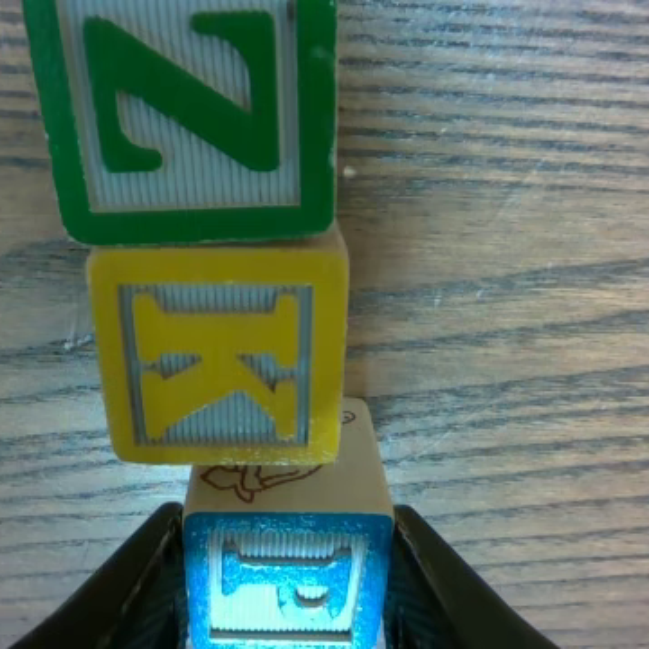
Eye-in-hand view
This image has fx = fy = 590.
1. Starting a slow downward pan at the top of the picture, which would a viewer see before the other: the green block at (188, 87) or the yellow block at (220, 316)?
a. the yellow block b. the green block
b
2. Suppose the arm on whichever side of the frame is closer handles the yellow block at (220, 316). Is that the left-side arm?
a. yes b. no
a
